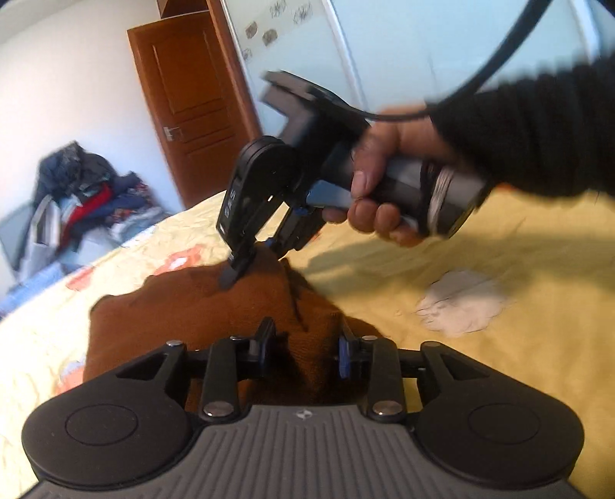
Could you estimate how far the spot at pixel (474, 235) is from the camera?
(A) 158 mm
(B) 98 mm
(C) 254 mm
(C) 254 mm
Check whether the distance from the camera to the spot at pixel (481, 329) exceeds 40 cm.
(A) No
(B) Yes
(A) No
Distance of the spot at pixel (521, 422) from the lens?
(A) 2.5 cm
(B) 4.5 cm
(B) 4.5 cm
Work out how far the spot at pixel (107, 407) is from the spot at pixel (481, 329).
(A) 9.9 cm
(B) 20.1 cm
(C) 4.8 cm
(B) 20.1 cm
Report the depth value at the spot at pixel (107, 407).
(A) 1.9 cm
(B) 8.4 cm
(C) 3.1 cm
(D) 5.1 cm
(D) 5.1 cm
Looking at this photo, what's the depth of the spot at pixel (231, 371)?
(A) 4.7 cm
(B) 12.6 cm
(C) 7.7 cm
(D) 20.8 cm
(C) 7.7 cm
